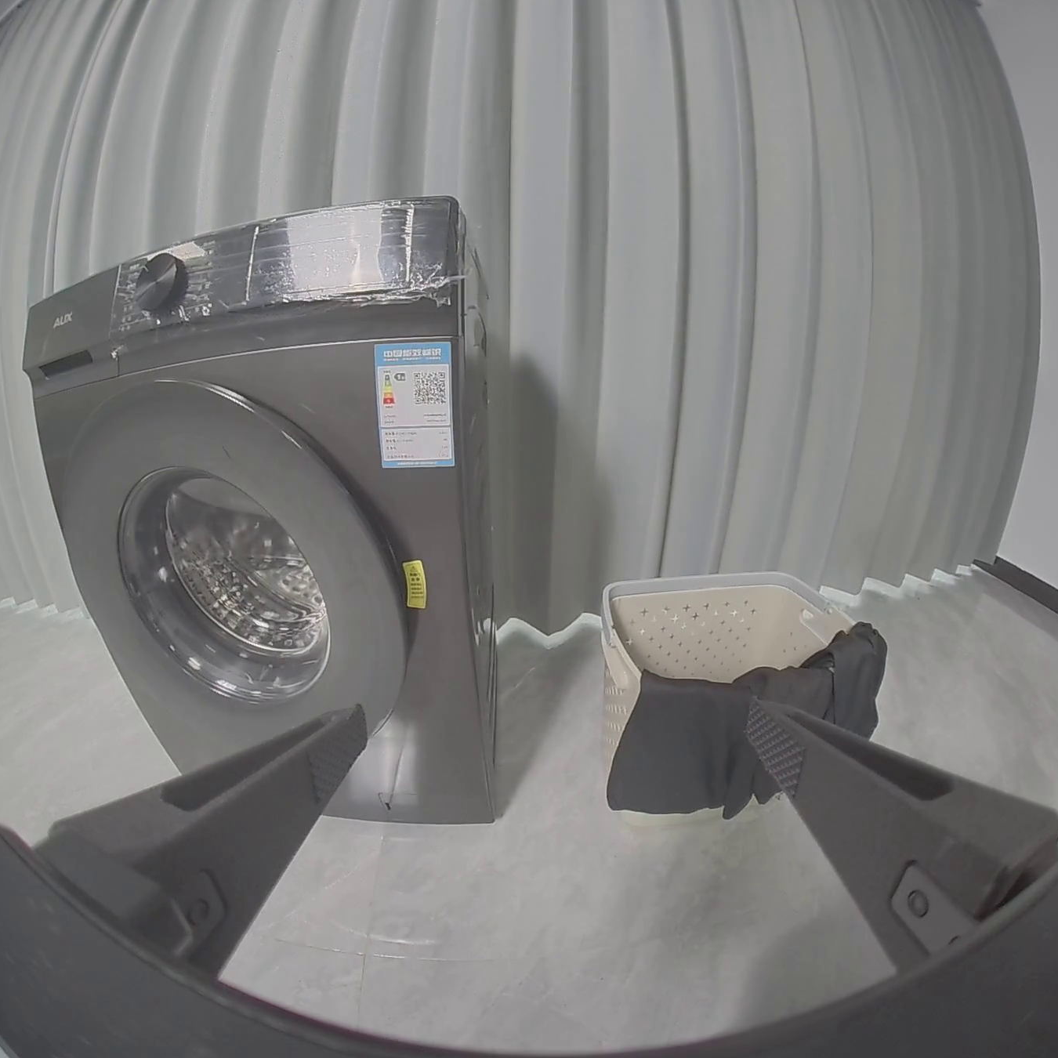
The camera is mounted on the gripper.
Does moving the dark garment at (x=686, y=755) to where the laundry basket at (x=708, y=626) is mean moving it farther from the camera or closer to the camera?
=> farther
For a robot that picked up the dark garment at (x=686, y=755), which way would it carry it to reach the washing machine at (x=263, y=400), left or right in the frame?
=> left
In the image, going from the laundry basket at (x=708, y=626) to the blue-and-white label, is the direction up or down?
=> up
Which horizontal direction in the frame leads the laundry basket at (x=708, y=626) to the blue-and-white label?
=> left
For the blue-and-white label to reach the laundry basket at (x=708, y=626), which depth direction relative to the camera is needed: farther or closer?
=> farther
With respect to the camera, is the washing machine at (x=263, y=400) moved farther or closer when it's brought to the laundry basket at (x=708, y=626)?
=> farther
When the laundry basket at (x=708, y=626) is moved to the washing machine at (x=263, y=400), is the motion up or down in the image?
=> up
